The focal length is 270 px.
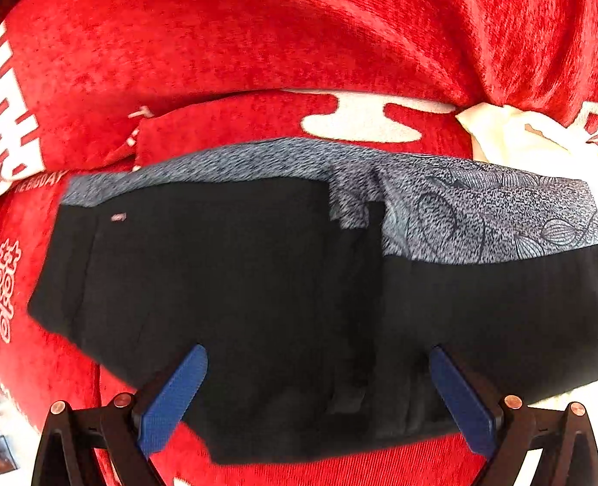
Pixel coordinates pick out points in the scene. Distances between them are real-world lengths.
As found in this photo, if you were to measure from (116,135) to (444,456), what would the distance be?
429mm

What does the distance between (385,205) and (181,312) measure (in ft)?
0.452

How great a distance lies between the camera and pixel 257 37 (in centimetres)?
14.9

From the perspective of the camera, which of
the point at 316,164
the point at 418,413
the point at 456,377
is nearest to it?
the point at 456,377

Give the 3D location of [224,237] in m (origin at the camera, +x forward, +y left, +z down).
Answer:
(0.166, 0.047, -0.004)

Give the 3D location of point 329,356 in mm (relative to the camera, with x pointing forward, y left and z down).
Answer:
(127, -15, 58)

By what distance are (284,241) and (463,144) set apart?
0.166 metres

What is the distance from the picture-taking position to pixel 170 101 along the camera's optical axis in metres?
0.218

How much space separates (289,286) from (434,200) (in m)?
0.092

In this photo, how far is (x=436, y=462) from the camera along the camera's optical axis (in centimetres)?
10.7

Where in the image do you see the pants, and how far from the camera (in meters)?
(271, 300), 0.147 meters

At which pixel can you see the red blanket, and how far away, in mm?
[271,36], 147 mm

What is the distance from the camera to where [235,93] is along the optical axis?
0.683ft

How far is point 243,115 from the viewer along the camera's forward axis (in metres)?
0.208

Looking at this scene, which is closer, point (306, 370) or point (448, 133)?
point (306, 370)

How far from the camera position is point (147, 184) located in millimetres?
193

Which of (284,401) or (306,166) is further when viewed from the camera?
(306,166)

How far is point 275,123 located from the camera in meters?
0.205

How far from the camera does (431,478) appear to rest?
4.05 inches
